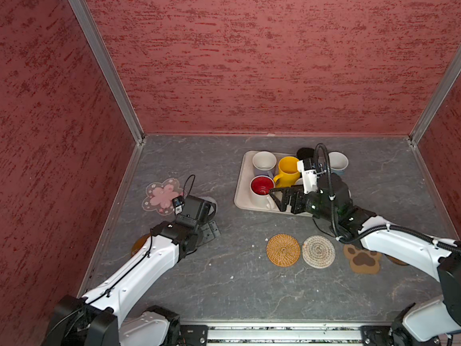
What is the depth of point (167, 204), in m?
1.026
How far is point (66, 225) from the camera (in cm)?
83.5
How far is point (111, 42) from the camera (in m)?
0.952
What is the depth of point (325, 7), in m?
0.851
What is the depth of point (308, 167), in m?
0.750
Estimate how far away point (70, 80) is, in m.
0.843
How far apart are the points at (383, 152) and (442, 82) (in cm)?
32.2
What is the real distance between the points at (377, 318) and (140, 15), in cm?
112.5
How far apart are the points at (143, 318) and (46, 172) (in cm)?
45.3
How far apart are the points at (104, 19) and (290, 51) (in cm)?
59.1
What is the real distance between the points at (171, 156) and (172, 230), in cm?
62.3
